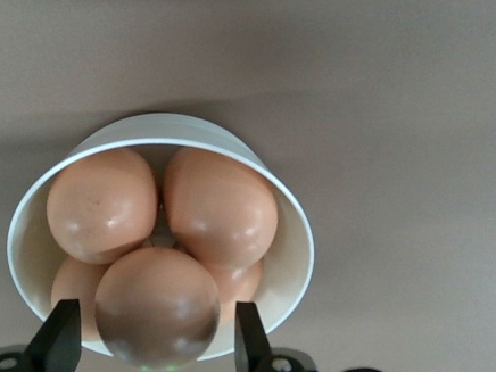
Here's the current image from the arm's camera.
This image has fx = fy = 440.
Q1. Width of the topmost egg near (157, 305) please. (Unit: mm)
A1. approx. 43 mm

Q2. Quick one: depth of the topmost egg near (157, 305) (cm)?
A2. approx. 14.1 cm

